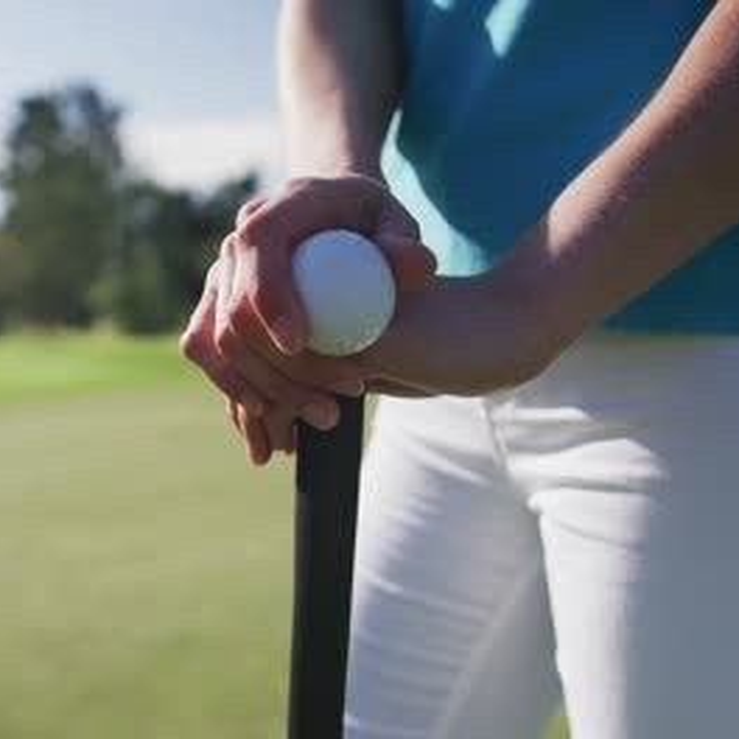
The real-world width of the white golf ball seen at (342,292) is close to 4.2 cm.
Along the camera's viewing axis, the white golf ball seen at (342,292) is 63.1 cm out.
